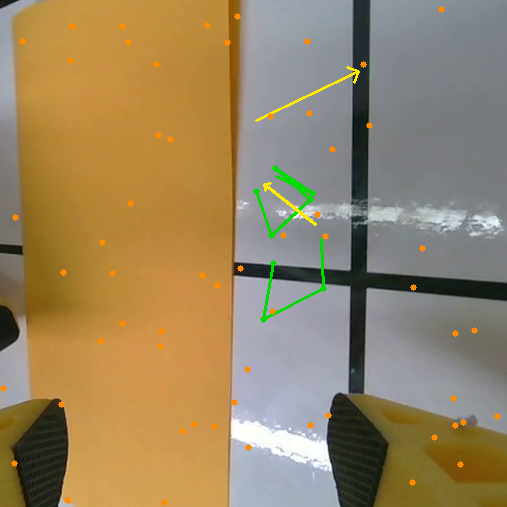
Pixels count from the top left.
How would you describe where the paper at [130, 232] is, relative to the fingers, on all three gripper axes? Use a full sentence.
Measured from the fingertips in the gripper frame, the paper at [130, 232] lies 0.022 meters to the left, 0.006 meters up and 0.077 meters forward.
